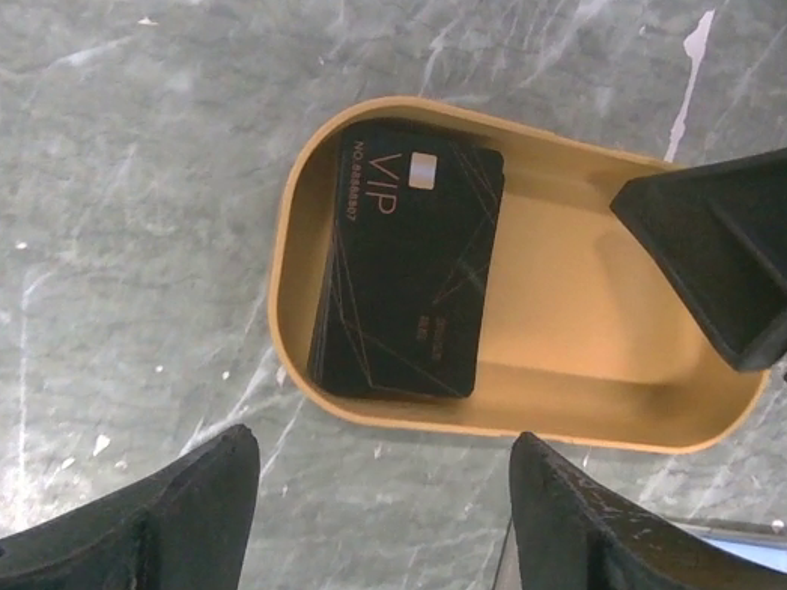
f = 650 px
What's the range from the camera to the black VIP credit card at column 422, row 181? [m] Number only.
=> 0.214
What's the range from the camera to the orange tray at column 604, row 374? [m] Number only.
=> 0.273
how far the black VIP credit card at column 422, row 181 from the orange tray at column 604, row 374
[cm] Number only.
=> 11.7
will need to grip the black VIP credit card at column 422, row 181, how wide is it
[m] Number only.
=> 0.054
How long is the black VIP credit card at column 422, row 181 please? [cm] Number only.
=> 8.7
